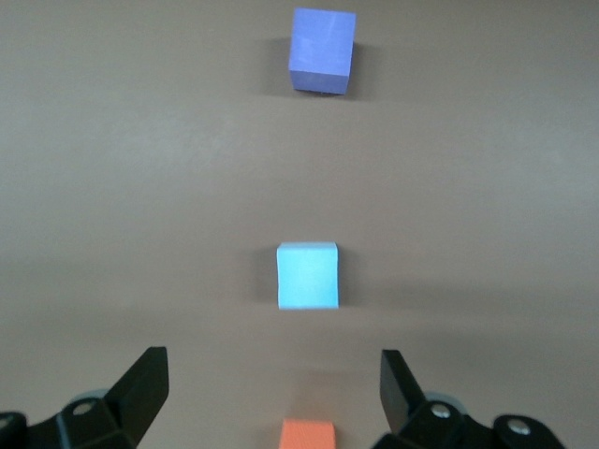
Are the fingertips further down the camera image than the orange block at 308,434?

no

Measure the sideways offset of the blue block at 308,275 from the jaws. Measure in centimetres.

right 1.9 cm

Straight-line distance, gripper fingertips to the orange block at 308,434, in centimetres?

around 30.8 cm

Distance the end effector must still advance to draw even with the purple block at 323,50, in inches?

around 8.3 in

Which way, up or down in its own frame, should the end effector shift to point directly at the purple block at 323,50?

up

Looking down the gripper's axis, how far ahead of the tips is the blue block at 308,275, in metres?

around 0.198 m

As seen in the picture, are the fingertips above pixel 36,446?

yes

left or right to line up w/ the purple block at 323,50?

right

